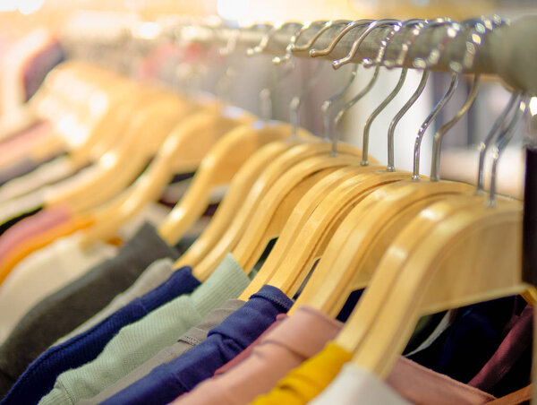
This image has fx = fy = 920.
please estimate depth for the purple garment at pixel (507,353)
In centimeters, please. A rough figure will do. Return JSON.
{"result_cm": 57}
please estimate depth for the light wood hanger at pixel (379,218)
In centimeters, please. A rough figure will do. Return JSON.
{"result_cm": 53}
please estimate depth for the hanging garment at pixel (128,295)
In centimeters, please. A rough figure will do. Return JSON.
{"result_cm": 66}
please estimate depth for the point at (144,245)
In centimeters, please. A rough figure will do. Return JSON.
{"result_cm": 73}
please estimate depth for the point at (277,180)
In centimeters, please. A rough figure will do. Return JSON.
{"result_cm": 66}
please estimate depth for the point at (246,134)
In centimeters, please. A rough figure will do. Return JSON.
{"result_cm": 79}
